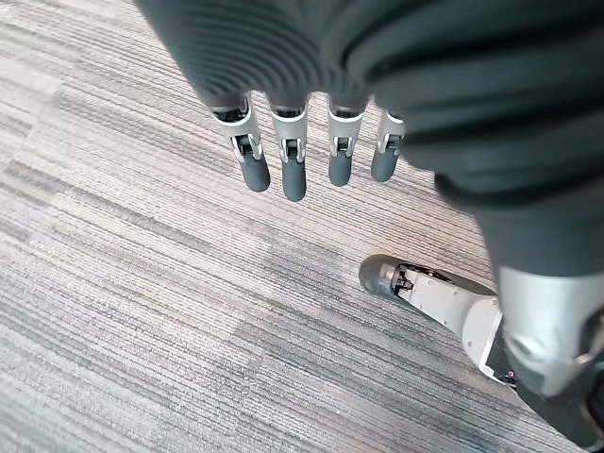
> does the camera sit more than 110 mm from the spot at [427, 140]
nope
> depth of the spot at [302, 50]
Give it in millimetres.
61 mm
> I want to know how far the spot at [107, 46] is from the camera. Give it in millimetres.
497 mm
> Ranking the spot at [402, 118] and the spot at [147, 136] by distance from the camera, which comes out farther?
the spot at [147, 136]
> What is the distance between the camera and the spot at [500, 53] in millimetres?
46 mm
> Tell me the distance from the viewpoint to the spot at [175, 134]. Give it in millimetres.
487 mm
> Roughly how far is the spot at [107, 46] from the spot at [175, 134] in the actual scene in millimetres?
202 mm
